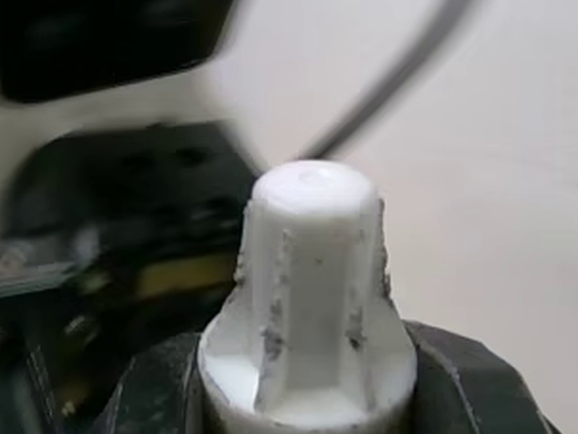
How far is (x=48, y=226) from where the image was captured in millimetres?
131

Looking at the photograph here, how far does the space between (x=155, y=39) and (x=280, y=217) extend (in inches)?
2.19

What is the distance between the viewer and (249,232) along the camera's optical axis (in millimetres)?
84

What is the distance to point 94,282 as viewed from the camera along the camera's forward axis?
0.122 m

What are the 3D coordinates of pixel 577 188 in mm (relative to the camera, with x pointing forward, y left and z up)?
(298, -111, 10)

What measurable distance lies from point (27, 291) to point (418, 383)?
0.220 ft

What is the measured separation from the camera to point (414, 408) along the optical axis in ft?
0.277

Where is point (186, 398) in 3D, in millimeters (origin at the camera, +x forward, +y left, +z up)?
(75, 11, -19)

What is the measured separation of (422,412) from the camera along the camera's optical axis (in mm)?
83

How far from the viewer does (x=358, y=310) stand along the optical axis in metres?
0.080

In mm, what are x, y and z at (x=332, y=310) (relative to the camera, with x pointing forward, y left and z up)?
(79, -4, -10)

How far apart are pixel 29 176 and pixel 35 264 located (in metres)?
0.025

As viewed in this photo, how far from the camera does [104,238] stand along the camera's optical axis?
0.121m

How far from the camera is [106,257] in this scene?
120 millimetres

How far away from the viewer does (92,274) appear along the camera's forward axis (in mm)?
121
